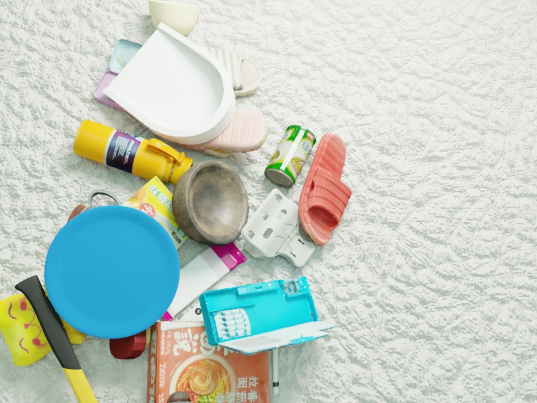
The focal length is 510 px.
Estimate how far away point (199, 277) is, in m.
0.979
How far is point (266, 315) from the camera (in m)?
0.859
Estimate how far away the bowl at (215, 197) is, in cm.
98.0
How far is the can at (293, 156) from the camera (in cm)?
106.0
